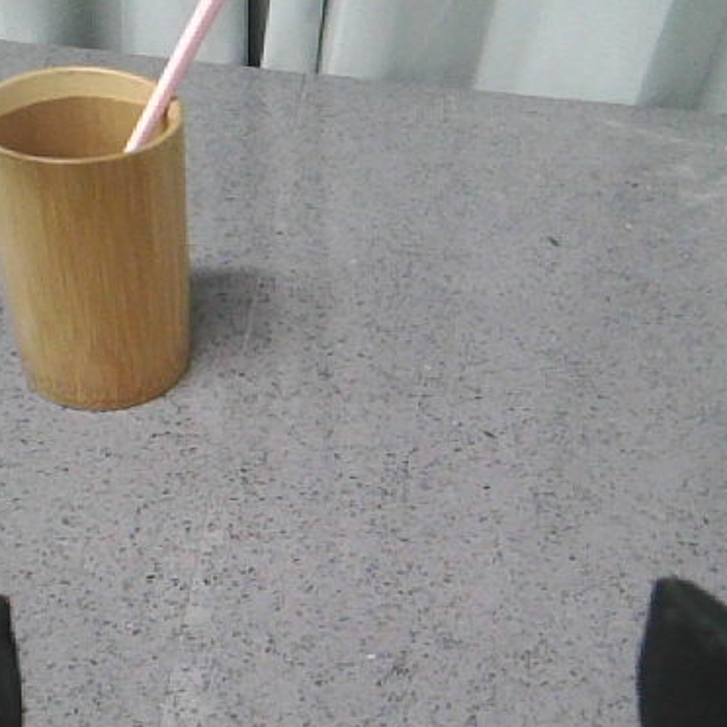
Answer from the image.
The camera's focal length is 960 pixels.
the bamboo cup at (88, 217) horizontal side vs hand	Left.
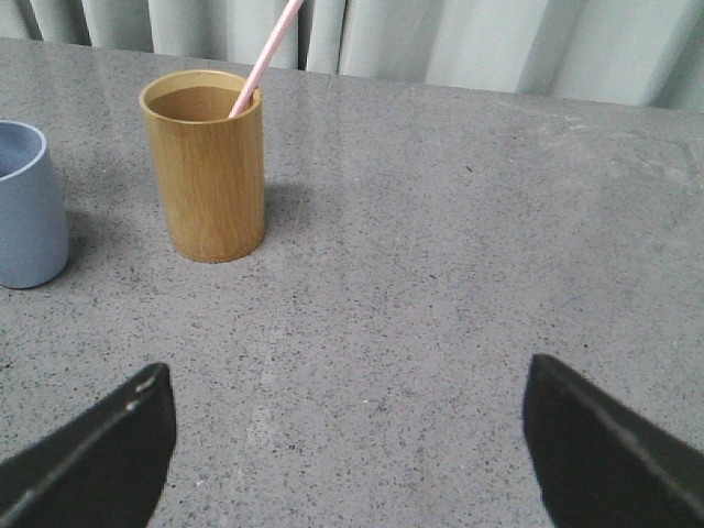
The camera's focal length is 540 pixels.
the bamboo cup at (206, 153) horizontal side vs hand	Left.
